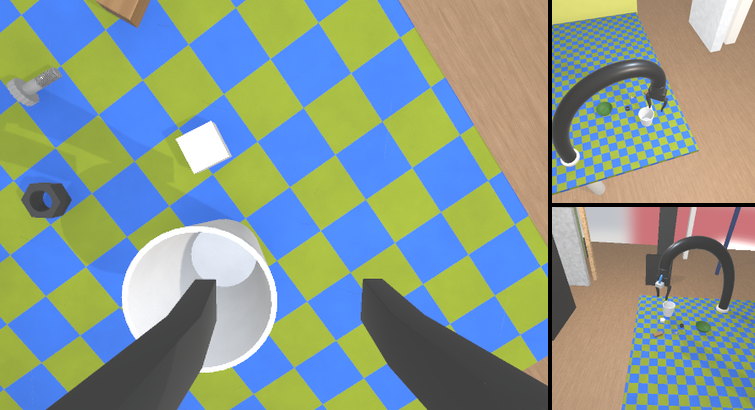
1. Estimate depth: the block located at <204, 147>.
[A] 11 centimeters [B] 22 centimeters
B
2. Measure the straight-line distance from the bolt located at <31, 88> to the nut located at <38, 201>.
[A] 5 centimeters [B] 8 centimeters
B
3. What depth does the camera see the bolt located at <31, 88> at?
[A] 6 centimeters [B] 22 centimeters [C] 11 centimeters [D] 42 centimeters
B
